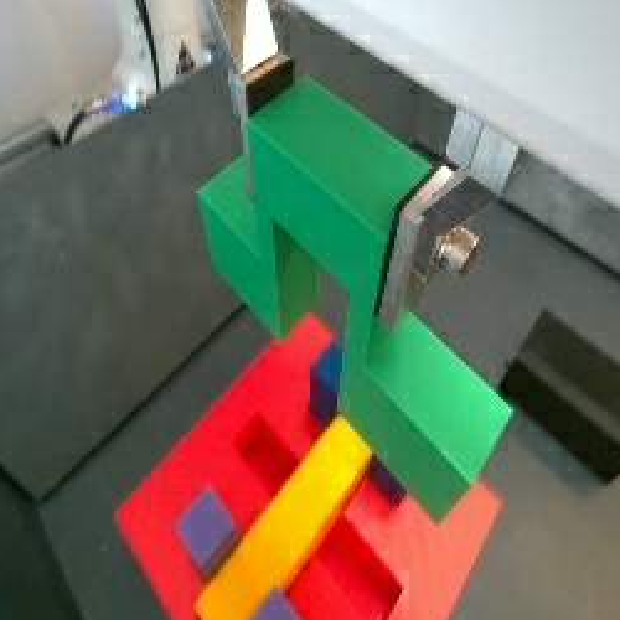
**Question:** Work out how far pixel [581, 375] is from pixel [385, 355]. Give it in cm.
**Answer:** Best guess: 38.2 centimeters.

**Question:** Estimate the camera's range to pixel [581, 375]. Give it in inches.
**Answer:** 16.9 inches.

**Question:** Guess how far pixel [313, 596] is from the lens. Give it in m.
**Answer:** 0.289 meters, roughly.

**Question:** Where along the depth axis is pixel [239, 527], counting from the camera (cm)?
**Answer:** Roughly 31.0 centimeters from the viewpoint.

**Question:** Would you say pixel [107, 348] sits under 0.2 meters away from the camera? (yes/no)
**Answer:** no

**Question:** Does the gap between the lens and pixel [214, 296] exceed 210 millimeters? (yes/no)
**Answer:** yes

